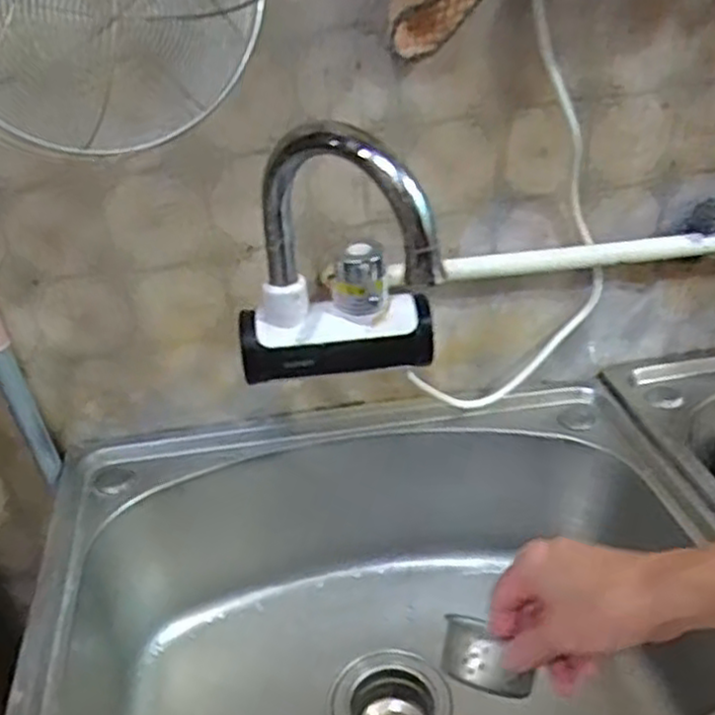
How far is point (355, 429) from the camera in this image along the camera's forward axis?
2.596 ft

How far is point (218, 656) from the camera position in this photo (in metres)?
0.781

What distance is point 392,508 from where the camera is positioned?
0.835 metres

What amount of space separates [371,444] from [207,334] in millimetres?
210

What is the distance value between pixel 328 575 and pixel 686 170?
55.1 centimetres

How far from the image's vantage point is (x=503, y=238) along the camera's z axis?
704mm

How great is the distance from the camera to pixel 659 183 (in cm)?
70.9

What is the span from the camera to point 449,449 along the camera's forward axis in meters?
0.800

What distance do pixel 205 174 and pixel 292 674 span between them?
51.4 centimetres

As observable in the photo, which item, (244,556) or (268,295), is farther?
(244,556)

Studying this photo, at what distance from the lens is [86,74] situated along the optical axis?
0.541 metres

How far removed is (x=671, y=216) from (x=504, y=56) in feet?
0.786

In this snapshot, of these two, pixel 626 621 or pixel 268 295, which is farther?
pixel 268 295

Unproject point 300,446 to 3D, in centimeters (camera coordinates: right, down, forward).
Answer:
(-5.8, 9.2, 78.2)

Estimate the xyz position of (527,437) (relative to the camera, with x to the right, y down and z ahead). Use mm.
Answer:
(174, 82, 778)

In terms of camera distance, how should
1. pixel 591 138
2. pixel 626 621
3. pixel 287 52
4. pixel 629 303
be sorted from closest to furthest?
pixel 626 621, pixel 287 52, pixel 591 138, pixel 629 303

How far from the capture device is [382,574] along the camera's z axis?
33.21 inches

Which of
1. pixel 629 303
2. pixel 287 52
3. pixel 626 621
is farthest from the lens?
pixel 629 303

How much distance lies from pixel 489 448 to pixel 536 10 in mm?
419

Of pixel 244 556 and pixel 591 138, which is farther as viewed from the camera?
pixel 244 556

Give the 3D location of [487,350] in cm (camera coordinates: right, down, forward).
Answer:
(13.3, -0.8, 77.8)

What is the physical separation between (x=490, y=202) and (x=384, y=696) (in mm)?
487

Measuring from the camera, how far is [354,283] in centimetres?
56.8
